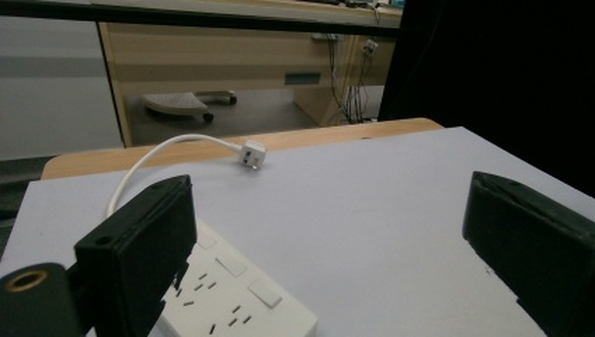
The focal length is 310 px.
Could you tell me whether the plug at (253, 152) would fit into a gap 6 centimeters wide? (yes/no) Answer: Yes.
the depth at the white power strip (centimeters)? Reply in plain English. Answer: Around 25.1 centimeters.
